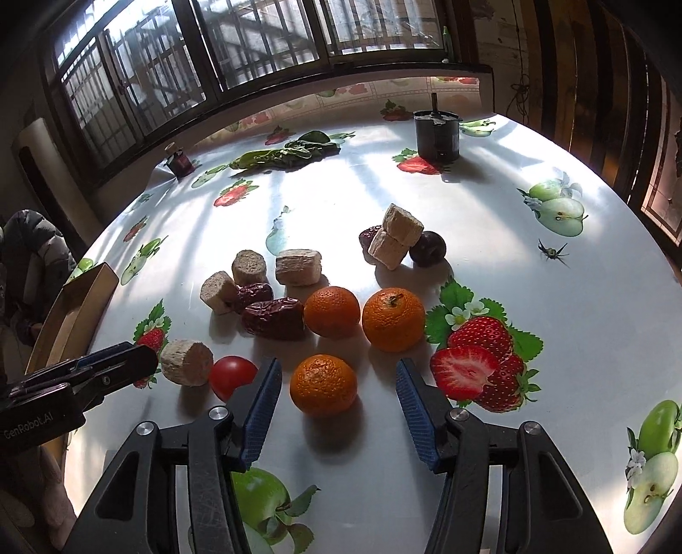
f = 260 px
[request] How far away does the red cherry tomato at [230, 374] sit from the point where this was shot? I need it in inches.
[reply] Maybe 5.2in.
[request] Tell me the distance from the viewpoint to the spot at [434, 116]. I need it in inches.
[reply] Somewhere near 10.3in.
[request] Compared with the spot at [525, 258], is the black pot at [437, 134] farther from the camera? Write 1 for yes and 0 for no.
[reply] 1
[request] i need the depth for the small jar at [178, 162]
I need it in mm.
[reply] About 528mm from the camera.
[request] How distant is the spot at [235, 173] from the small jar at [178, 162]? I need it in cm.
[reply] Just about 28.5cm.
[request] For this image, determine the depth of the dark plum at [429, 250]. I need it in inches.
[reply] I'd estimate 6.6in.
